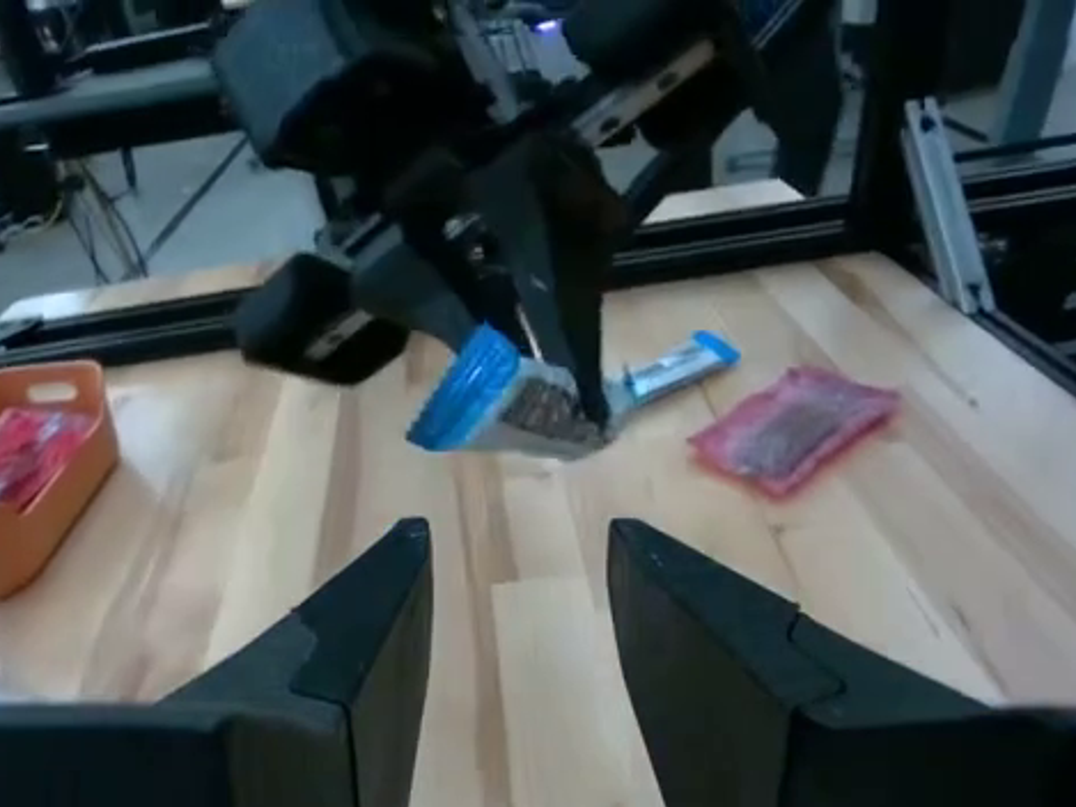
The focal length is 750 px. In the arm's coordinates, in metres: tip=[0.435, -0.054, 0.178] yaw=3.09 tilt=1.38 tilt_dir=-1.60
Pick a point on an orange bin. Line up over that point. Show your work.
Orange bin: at (5, 537)
Spot straight below the gripper: below the image
Error right in the image ≈ -0.257 m
Error up in the image ≈ 0.201 m
Image right, in the arm's axes = (cos(yaw), sin(yaw)) = (cos(3.09), sin(3.09)) = (-0.999, 0.052)
Image up, in the arm's axes = (-sin(yaw), cos(yaw)) = (-0.052, -0.999)
Move = error right * image right + error up * image up = -0.257 * (-0.999, 0.052) + 0.201 * (-0.052, -0.999) = (0.246, -0.214) m
Goal = tip + move = (0.435, -0.054) + (0.246, -0.214) = (0.681, -0.268) m
Distance to move = sqrt(0.246^2 + (-0.214)^2) = 0.326 m
Lined up before the move (within 0.02 m)? 0.326 >= 0.02, so no
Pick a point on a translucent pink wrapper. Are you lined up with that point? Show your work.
Translucent pink wrapper: at (797, 422)
Spot straight below the gripper: below the image
Error right in the image ≈ 0.153 m
Error up in the image ≈ 0.256 m
Image right, in the arm's axes = (cos(yaw), sin(yaw)) = (cos(3.09), sin(3.09)) = (-0.999, 0.052)
Image up, in the arm's axes = (-sin(yaw), cos(yaw)) = (-0.052, -0.999)
Move = error right * image right + error up * image up = 0.153 * (-0.999, 0.052) + 0.256 * (-0.052, -0.999) = (-0.166, -0.248) m
Goal = tip + move = (0.435, -0.054) + (-0.166, -0.248) = (0.269, -0.302) m
Distance to move = sqrt((-0.166)^2 + (-0.248)^2) = 0.298 m
Lined up (within 0.02 m)? 0.298 >= 0.02, so no
